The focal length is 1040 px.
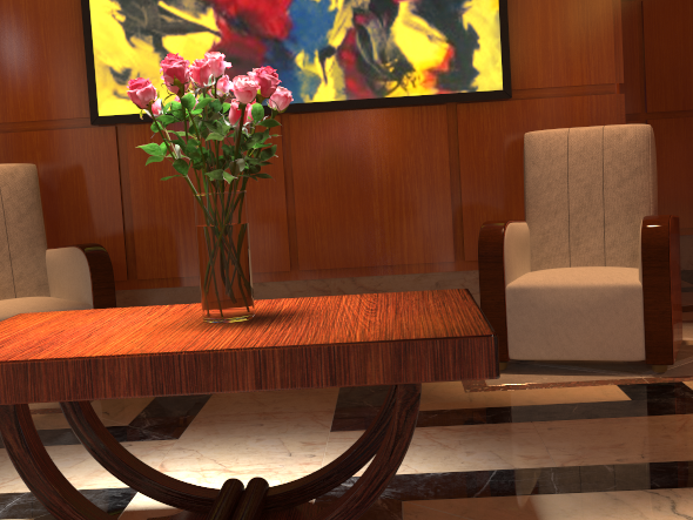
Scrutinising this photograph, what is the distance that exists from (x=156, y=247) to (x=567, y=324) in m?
2.08

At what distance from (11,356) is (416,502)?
1122 millimetres

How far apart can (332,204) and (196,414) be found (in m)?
1.56

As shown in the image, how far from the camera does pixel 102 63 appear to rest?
4922 mm

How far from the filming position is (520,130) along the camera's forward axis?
16.2ft

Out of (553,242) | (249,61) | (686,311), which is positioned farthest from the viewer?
(686,311)

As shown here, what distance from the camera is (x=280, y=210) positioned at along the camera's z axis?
5019 millimetres

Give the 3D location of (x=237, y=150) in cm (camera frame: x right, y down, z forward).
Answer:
(-23, -23, 222)

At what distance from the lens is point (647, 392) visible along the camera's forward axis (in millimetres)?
3682

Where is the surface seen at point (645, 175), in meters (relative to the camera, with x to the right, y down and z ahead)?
(1.24, -0.35, 4.33)

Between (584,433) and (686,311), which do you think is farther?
(686,311)

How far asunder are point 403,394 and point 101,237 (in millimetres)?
3265

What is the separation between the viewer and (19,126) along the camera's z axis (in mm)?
5052

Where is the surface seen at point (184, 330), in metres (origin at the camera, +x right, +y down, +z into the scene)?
(-0.35, 0.15, 2.23)

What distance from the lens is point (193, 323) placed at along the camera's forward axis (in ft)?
7.64

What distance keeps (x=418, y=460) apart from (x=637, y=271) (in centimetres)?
160

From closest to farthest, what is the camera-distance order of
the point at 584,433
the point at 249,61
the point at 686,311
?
the point at 584,433, the point at 249,61, the point at 686,311

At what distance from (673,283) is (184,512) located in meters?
2.23

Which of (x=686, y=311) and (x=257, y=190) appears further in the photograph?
(x=686, y=311)

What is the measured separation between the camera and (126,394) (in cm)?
198

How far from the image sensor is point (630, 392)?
3.70 meters

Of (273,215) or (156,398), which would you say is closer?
(156,398)

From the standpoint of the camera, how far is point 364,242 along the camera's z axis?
197 inches
